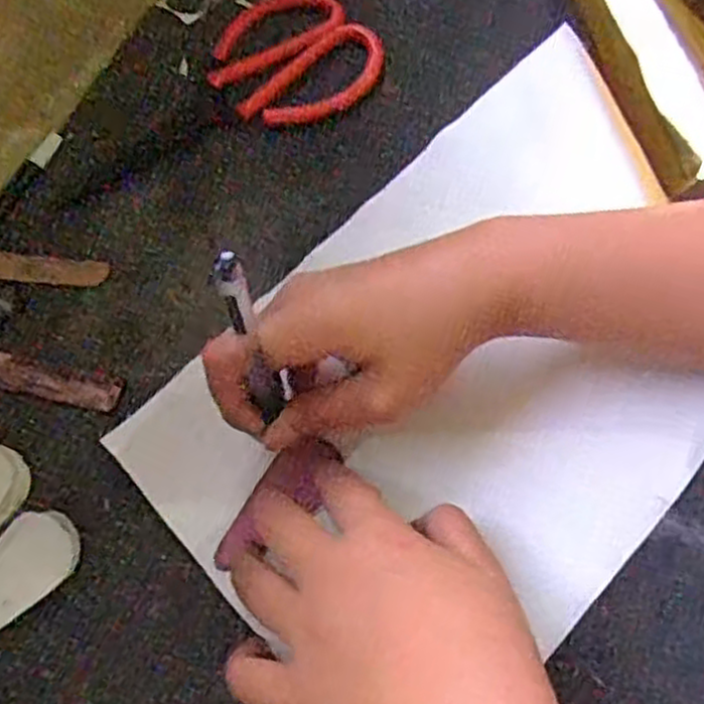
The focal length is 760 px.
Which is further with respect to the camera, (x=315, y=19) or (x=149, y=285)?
(x=315, y=19)

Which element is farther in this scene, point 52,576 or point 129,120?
point 129,120

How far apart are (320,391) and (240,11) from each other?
291mm

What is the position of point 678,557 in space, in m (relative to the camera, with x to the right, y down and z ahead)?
(0.138, 0.087, 0.320)

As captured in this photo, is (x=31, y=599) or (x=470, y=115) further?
(x=470, y=115)

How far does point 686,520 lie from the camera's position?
0.32 meters

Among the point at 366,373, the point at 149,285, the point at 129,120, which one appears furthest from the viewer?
the point at 129,120

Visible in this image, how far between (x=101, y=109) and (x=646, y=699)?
16.22 inches

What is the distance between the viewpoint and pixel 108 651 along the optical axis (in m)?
0.33

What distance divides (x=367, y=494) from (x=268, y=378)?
0.06m

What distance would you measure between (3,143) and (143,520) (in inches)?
9.42

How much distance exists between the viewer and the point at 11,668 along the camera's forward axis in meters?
0.32

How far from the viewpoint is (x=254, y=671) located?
27.4cm

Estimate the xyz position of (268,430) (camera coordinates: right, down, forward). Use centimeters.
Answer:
(-3.4, 3.2, 31.3)

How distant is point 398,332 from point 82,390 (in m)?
0.17

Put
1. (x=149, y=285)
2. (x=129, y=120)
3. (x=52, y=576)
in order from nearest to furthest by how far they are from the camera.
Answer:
(x=52, y=576) < (x=149, y=285) < (x=129, y=120)

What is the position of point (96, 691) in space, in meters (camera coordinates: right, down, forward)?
(-0.105, 0.139, 0.319)

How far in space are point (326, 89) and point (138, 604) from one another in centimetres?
29.5

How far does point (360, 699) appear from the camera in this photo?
0.792 ft

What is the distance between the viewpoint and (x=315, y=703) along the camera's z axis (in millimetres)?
252

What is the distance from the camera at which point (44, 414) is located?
0.38m

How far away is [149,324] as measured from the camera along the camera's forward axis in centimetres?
39.3

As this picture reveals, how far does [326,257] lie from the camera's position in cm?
40.4
